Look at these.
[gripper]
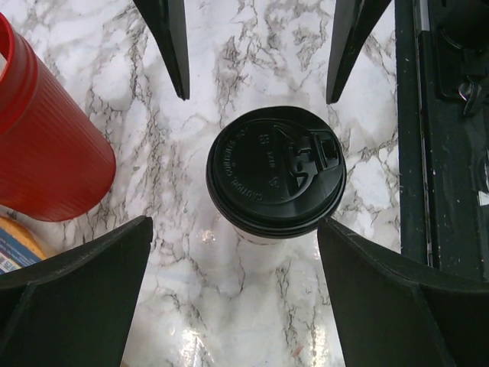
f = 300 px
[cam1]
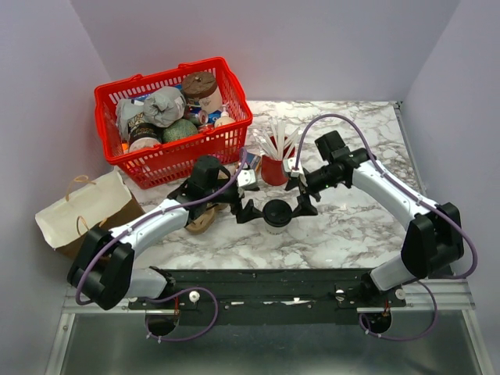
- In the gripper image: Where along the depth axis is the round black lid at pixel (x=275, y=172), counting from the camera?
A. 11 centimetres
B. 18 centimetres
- B
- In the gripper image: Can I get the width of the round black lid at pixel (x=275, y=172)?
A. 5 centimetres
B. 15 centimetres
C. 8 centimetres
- C
